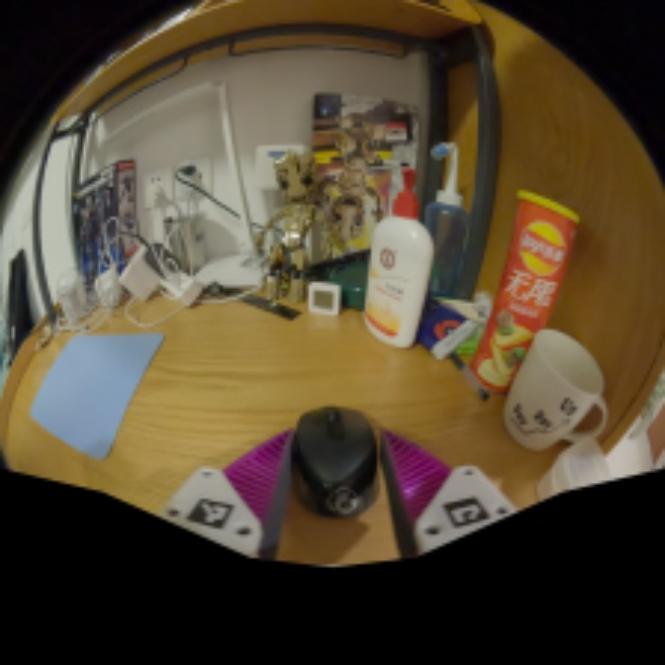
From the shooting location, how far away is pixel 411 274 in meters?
0.251

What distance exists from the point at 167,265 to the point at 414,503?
45.9cm

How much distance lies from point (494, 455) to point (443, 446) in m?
0.054

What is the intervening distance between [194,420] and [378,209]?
43.4 centimetres

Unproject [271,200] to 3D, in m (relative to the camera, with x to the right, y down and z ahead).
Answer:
(-0.123, -0.263, 0.463)

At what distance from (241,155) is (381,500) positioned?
57.3cm

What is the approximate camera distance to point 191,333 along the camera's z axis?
319 millimetres

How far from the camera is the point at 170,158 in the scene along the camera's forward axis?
372 millimetres

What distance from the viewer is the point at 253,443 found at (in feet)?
0.643

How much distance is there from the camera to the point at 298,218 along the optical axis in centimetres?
38.4

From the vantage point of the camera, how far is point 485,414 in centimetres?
22.3

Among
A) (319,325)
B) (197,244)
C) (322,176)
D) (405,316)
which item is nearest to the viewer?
(405,316)

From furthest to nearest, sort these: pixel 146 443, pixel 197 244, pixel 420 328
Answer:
pixel 197 244
pixel 420 328
pixel 146 443

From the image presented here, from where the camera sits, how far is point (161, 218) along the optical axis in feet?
1.459

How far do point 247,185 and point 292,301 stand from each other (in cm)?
27.2

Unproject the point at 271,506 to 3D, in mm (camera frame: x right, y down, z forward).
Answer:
(-23, 65, 79)

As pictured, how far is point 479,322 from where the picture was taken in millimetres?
318

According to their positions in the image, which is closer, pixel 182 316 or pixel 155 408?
pixel 155 408

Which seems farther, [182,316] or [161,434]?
[182,316]

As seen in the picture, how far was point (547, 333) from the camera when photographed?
0.627ft

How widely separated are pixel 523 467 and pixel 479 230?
1.057 ft

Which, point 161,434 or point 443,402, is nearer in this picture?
point 161,434

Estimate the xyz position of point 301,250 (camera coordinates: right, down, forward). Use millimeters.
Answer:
(-48, -123, 381)
